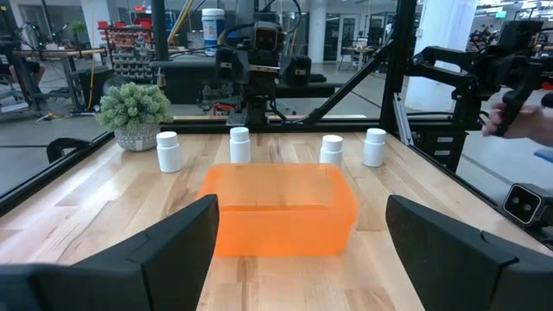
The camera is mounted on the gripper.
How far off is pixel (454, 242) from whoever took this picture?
7.1 centimetres.

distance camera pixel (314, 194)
44.1 centimetres.

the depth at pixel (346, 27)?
390.7 centimetres.

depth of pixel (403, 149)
67.7 centimetres.

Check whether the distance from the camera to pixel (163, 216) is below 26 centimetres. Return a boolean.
False

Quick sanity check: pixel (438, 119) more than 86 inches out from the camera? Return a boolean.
False

